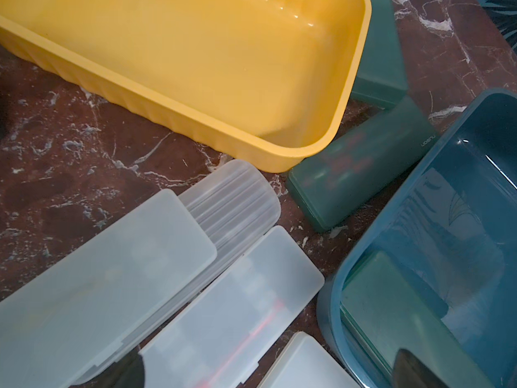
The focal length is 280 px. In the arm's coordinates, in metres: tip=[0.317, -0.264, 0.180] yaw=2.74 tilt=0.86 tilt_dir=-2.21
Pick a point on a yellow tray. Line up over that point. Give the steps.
Yellow tray: at (222, 46)
Going straight down, the gripper lands at: (222, 334)
Error right in the picture ≈ -0.014 m
Error up in the picture ≈ 0.296 m
Picture right, in the arm's axes = (cos(yaw), sin(yaw)) = (cos(2.74), sin(2.74)) = (-0.920, 0.391)
Picture up, in the arm's axes = (-sin(yaw), cos(yaw)) = (-0.391, -0.920)
Move = error right · picture right + error up · picture up = -0.014 · (-0.920, 0.391) + 0.296 · (-0.391, -0.920) = (-0.103, -0.278) m
New position = tip + move = (0.317, -0.264) + (-0.103, -0.278) = (0.214, -0.542) m
Distance to move = √((-0.103)² + (-0.278)²) = 0.296 m
Lined up to begin with (within 0.02 m)? 0.296 ≥ 0.02, so no
